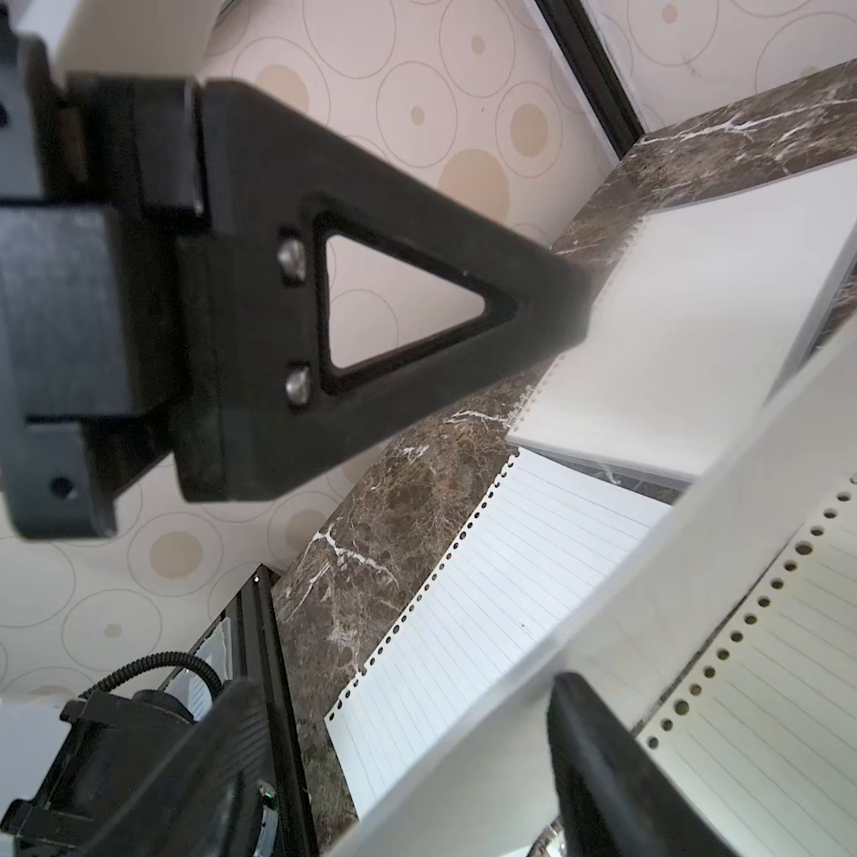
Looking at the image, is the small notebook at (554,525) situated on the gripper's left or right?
right
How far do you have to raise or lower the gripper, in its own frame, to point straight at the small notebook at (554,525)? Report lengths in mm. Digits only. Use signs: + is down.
114
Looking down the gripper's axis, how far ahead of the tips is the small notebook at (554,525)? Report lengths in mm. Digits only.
201
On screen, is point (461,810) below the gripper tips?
yes
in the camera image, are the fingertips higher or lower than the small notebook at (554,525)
lower
